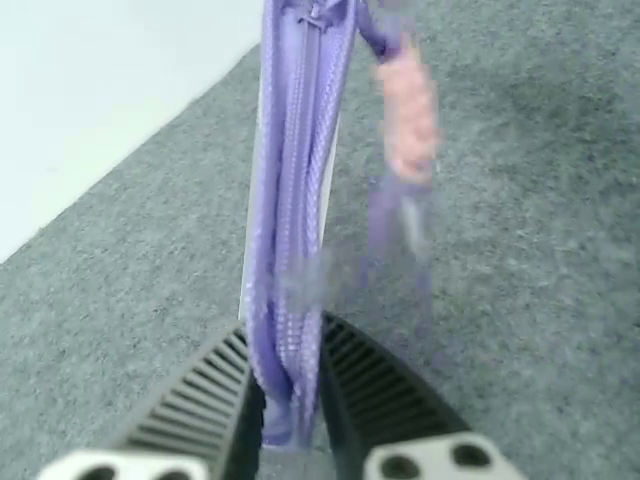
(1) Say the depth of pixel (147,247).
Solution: 39.7 cm.
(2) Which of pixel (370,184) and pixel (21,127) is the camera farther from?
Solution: Pixel (21,127).
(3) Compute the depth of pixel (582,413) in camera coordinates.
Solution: 21.5 cm.
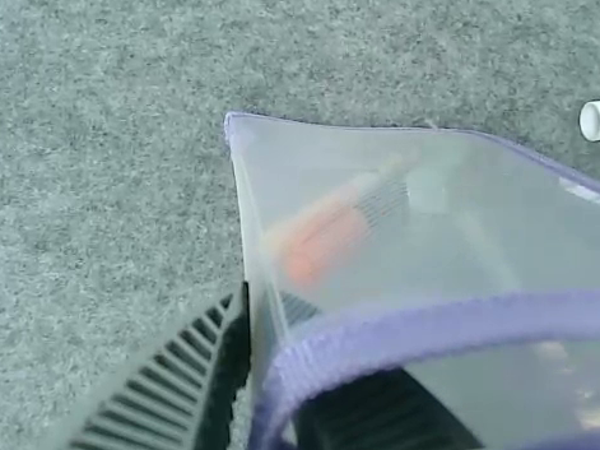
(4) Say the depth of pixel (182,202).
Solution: 28.4 cm.
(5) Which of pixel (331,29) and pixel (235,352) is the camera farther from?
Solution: Pixel (331,29).
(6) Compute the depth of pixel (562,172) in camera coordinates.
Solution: 28.6 cm.
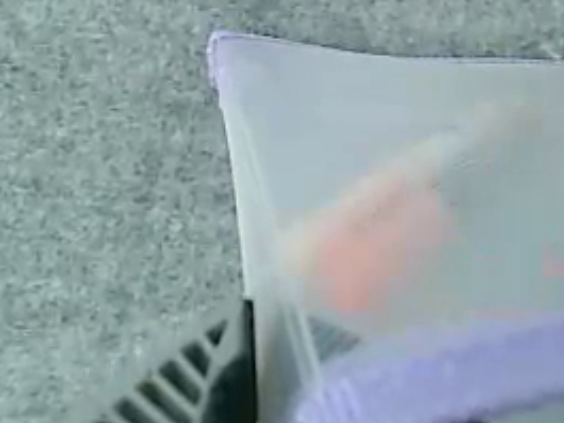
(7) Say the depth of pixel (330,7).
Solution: 30.1 cm.
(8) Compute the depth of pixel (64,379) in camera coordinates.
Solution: 27.9 cm.
